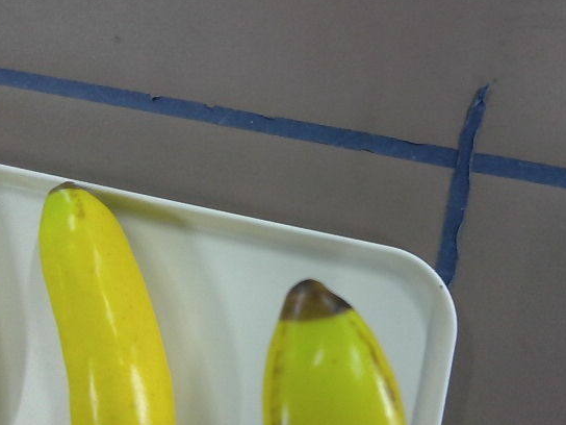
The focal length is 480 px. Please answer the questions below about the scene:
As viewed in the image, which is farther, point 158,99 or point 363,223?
point 158,99

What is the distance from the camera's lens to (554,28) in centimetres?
24.2

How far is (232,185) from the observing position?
0.825 ft

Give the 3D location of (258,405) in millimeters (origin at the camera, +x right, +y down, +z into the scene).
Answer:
(-12, 91, 227)

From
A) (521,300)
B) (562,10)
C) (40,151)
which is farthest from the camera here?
(40,151)

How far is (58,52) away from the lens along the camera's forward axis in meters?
0.282

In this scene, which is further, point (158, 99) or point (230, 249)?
point (158, 99)

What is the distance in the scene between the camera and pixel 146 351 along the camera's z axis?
0.214 metres

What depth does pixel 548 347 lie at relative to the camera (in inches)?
8.45

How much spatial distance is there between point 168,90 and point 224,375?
15.3 centimetres

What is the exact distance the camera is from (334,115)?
9.86 inches

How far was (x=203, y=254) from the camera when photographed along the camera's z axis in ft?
0.802

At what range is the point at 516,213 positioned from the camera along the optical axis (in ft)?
0.747

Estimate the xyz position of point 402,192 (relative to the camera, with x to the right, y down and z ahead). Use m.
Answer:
(0.059, -0.010, 0.238)

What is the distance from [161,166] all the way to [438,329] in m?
0.161

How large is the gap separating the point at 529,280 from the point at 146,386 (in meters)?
0.180

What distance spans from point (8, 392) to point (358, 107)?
0.751ft

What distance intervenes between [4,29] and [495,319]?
31.1 centimetres

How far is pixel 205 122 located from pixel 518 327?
186mm

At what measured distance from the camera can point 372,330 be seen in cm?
22.3

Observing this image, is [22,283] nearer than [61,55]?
Yes

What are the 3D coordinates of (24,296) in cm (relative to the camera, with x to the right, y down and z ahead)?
(-13.4, 4.4, 25.6)

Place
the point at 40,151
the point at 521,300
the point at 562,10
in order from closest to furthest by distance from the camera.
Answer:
the point at 521,300 → the point at 562,10 → the point at 40,151
